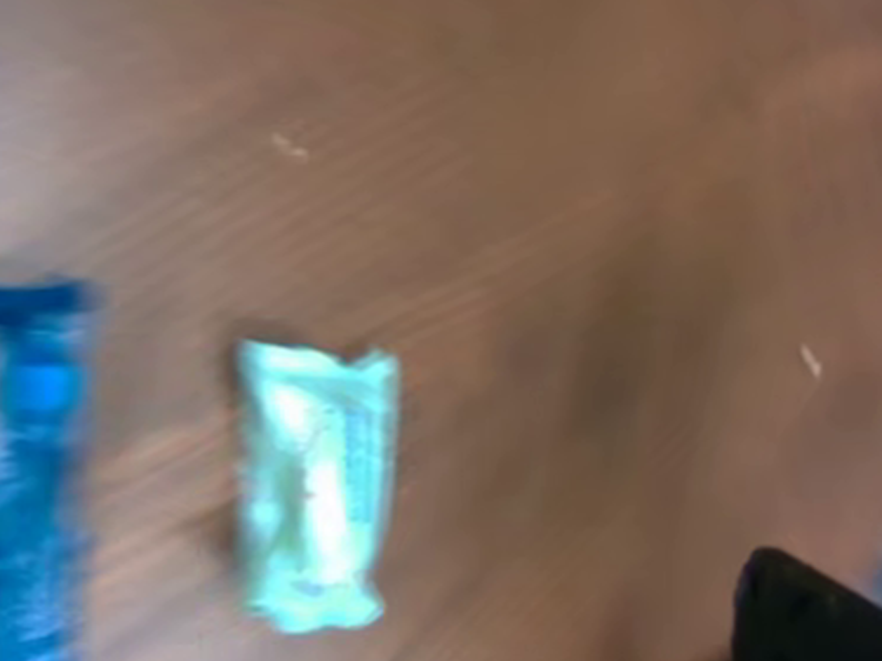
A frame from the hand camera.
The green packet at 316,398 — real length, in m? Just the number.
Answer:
0.14
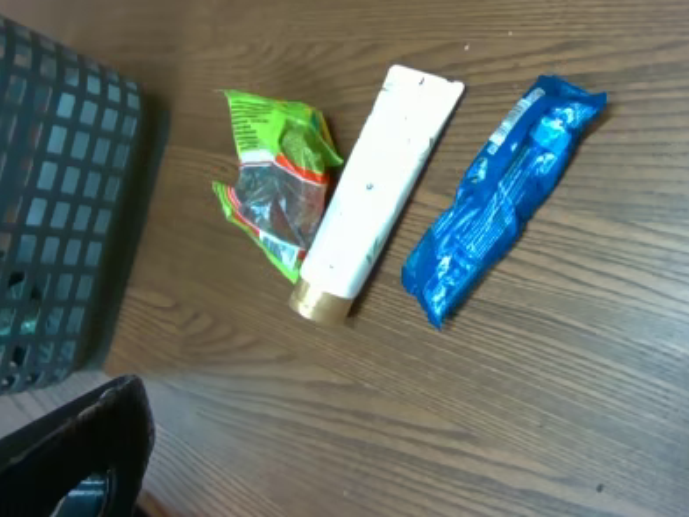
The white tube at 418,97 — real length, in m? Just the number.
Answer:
0.22
